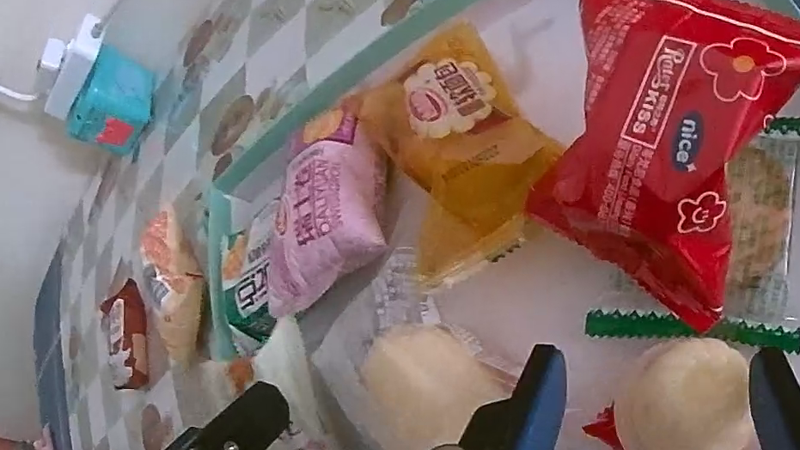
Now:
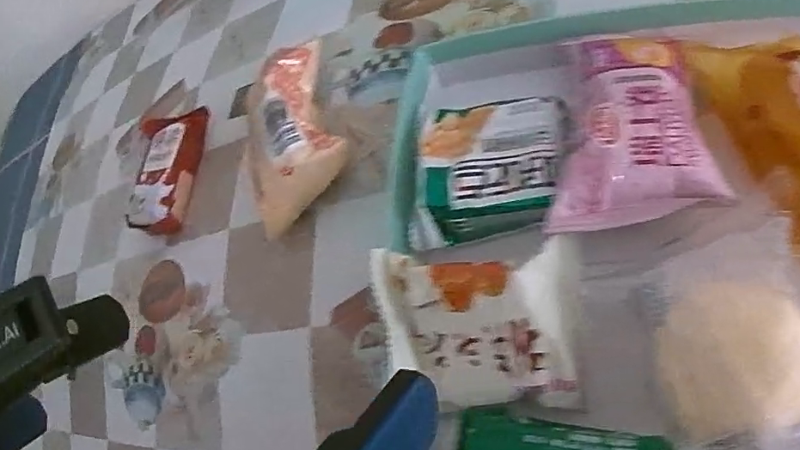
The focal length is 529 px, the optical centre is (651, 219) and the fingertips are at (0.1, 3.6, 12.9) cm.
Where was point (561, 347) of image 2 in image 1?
[303, 413]
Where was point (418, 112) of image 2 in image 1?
[220, 243]
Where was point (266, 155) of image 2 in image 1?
[154, 311]
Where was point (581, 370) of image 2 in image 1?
[338, 425]
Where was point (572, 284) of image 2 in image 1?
[301, 358]
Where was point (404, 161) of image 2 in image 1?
[217, 288]
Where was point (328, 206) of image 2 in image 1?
[209, 333]
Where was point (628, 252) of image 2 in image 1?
[344, 314]
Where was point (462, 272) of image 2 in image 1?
[239, 369]
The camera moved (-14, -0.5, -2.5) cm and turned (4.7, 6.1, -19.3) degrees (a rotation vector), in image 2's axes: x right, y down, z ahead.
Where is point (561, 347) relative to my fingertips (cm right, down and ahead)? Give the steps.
Same point in image 1: (303, 413)
Lens distortion: too large to triangulate
Depth ≈ 17.2 cm
Right of the camera ≈ -3.0 cm
Down from the camera ≈ 4.3 cm
From the fingertips = (right, down, depth) − fingertips = (-3.0, 4.3, 17.2) − (0.1, 3.6, 12.9) = (-3.1, 0.7, 4.3) cm
Would closing now pinch that exact spot? no
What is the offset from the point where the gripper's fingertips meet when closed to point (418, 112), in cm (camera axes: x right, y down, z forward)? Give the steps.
Same point in image 1: (220, 243)
Lens distortion: too large to triangulate
Depth ≈ 21.5 cm
Right of the camera ≈ -10.4 cm
Down from the camera ≈ -4.7 cm
From the fingertips = (right, down, depth) − fingertips = (-10.4, -4.7, 21.5) − (0.1, 3.6, 12.9) = (-10.5, -8.3, 8.6) cm
Would closing now pinch that exact spot? no
